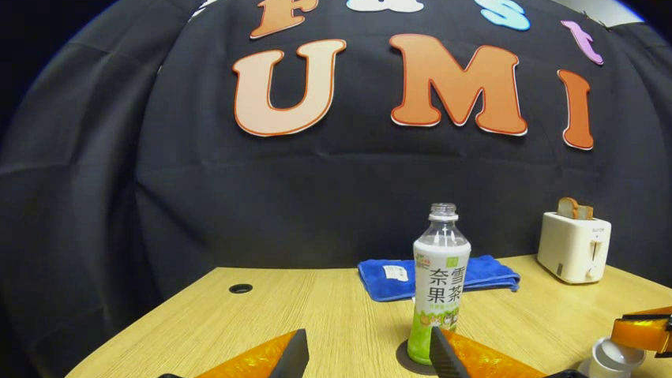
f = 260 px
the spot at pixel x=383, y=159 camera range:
62.1 cm
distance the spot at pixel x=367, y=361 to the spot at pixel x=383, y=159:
50.7 cm
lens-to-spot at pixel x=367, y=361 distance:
25.2 cm
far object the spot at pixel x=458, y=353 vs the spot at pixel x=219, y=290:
the spot at pixel x=219, y=290
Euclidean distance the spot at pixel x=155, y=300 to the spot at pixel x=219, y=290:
32.7 cm
